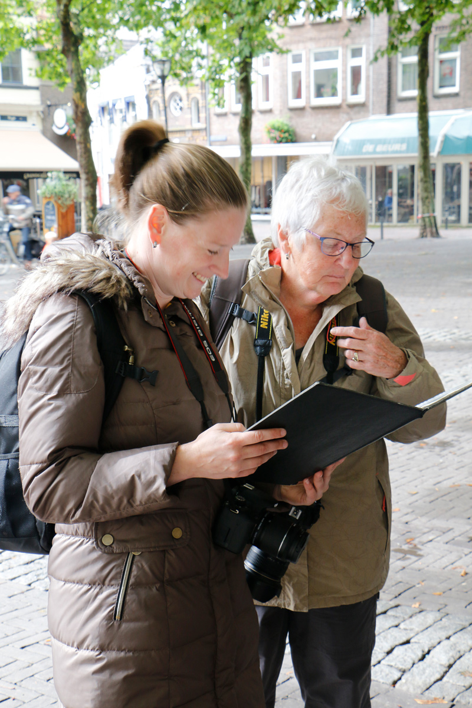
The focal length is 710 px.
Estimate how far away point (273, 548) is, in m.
1.960
